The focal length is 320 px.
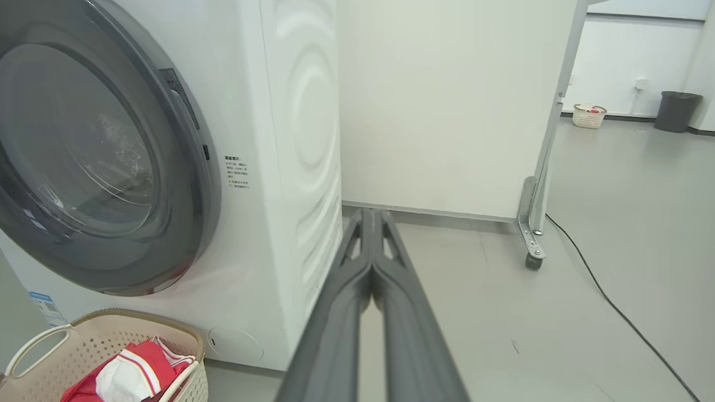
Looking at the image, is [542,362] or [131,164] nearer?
[131,164]

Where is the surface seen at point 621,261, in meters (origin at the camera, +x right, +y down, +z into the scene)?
(0.717, 0.164, 0.826)

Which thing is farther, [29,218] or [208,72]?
[29,218]

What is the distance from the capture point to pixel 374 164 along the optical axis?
998 millimetres

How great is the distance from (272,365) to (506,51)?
2.940 ft

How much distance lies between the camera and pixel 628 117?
263.6cm

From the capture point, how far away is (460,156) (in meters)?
0.927

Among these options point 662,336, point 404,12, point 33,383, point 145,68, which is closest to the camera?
point 145,68

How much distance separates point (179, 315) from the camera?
548mm

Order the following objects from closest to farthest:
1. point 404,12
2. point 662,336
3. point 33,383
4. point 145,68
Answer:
point 145,68 → point 33,383 → point 662,336 → point 404,12

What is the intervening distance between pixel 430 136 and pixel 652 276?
0.677m

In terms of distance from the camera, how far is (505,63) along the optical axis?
80.9 cm

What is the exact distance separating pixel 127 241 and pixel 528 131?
0.942m

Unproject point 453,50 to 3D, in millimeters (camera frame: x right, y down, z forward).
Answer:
(247, -387, 822)

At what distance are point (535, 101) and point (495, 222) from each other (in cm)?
36.7

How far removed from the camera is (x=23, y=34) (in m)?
0.374

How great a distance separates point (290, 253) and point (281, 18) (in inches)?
13.68

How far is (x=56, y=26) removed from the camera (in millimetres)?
358

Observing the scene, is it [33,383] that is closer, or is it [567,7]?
[33,383]

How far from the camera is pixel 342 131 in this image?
97.7 centimetres

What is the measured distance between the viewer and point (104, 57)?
1.174 feet

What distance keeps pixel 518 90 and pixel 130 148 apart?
866 millimetres

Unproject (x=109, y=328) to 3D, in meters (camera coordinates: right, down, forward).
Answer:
(-0.457, 0.235, 0.557)
